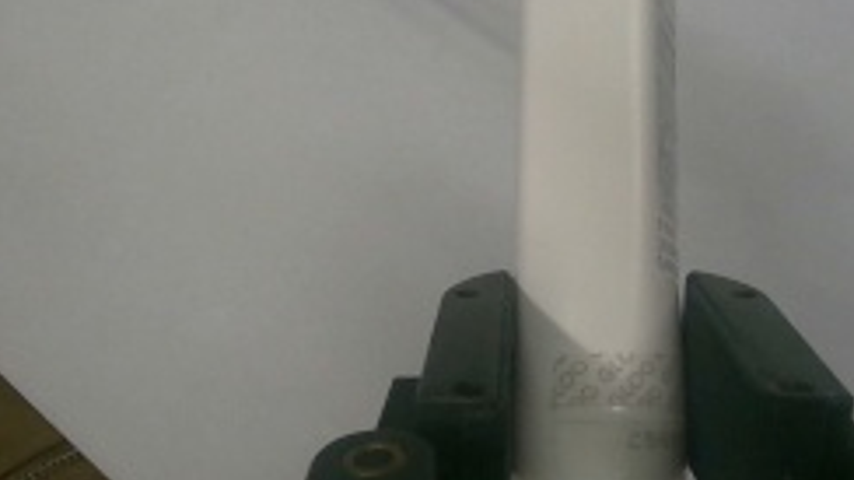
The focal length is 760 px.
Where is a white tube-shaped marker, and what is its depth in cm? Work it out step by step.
Pixel: (600, 457)
Edge pixels: (518, 230), (672, 224)
Apparent span = √((672 - 518)² + (230 - 224)²) = 154 px
True span ≈ 1.9 cm
Depth = focal length · true span / apparent span = 760 · 1.9 / 154 = 9.4 cm
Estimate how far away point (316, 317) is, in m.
0.195
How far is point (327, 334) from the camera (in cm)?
19.4
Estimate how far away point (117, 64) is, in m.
0.213
